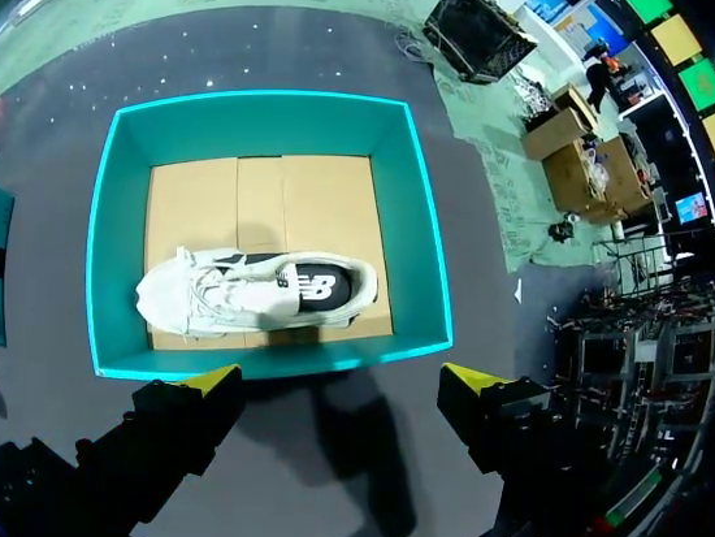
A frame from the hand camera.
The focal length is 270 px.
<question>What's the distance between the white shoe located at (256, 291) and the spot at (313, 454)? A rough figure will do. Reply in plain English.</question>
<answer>From the white shoe located at (256, 291) to the spot at (313, 454) it is 263 millimeters.</answer>
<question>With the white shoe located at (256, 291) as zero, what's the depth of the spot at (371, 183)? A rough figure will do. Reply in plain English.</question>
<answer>Along the depth axis, the spot at (371, 183) lies beyond the white shoe located at (256, 291) by 158 millimeters.</answer>
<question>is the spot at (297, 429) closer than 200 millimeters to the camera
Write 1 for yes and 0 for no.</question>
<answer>0</answer>
